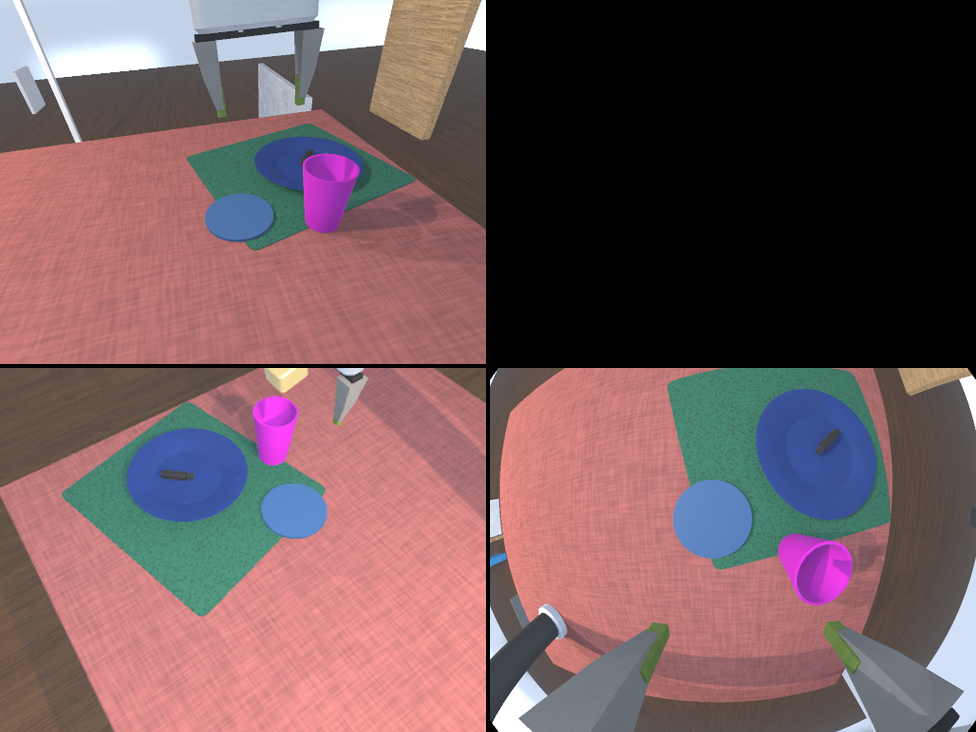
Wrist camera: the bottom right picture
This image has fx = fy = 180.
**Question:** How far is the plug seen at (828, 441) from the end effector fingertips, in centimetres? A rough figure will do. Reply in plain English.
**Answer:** Straight-line range from the fingertips to the plug seen at (828, 441): 25 centimetres.

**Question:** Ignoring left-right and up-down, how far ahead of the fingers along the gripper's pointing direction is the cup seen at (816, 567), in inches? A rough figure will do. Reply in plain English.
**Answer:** Ignoring sideways offset, the cup seen at (816, 567) is ahead of the fingertips along the gripper's pointing direction by 5 inches.

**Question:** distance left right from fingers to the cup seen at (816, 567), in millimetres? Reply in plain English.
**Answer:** Taken left-right from the claw, the cup seen at (816, 567) is located 101 millimetres right.

